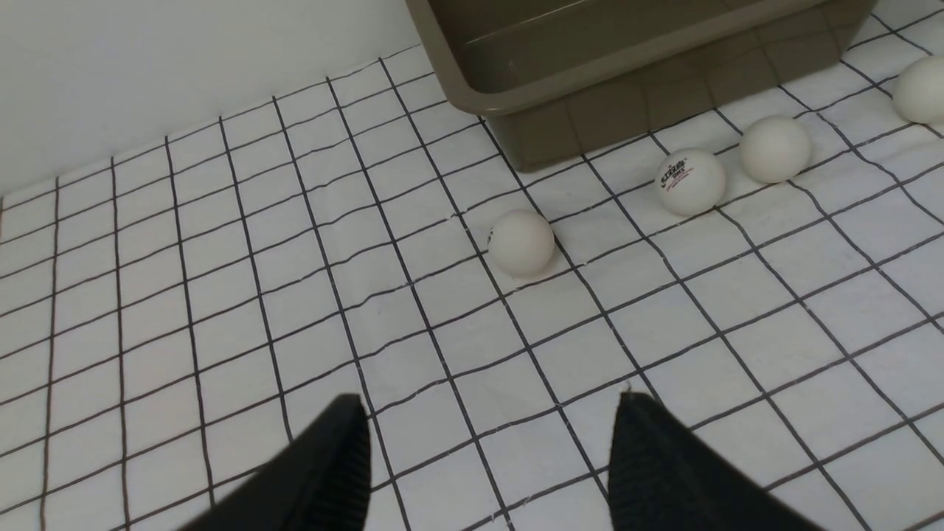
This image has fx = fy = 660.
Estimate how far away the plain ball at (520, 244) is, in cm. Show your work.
Real size ~ 4.0 cm
Edge pixels: (506, 273), (536, 213)
Size in the image = sqrt((536 - 506)**2 + (273 - 213)**2) = 67 px
Depth = focal length * real size / size in the image = 660 * 4.0 / 67 = 39.4 cm
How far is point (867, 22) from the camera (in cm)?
48.4
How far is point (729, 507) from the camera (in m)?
0.08
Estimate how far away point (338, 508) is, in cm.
9.5
